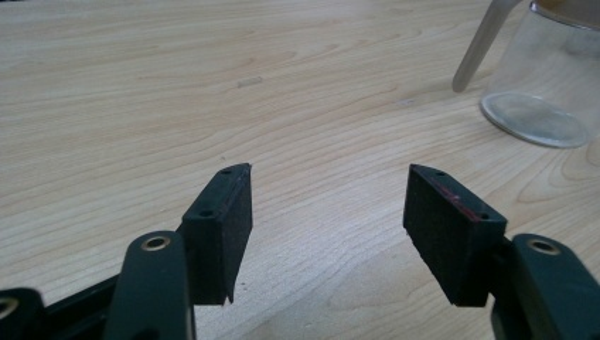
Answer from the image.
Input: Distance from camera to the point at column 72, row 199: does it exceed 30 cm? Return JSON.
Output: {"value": false}
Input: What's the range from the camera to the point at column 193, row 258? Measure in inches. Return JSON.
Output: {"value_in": 3}
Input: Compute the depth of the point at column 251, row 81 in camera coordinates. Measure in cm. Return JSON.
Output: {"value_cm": 25}
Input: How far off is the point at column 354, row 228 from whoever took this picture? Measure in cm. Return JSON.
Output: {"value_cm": 15}
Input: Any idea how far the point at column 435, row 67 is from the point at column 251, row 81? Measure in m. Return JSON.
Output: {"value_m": 0.18}
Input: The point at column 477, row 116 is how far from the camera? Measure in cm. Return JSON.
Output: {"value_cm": 24}
